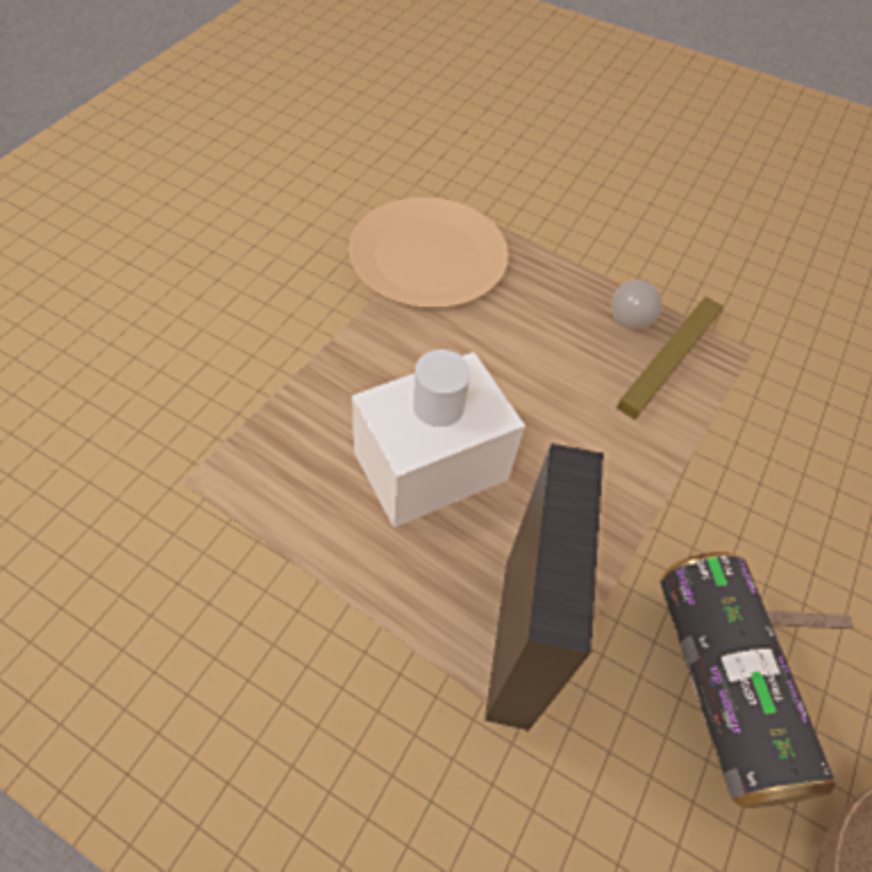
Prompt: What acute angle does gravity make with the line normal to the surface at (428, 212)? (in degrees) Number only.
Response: 17

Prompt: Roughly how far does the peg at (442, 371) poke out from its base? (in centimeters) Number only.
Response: 3.6

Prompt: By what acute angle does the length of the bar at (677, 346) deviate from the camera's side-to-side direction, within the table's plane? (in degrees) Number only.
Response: 52

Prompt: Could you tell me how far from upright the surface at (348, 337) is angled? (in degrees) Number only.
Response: 89

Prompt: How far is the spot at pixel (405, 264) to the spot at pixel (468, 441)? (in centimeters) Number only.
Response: 23.9

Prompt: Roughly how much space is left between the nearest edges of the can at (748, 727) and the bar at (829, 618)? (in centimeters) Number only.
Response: 1.3

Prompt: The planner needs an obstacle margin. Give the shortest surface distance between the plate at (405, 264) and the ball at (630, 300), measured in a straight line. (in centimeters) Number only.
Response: 9.3

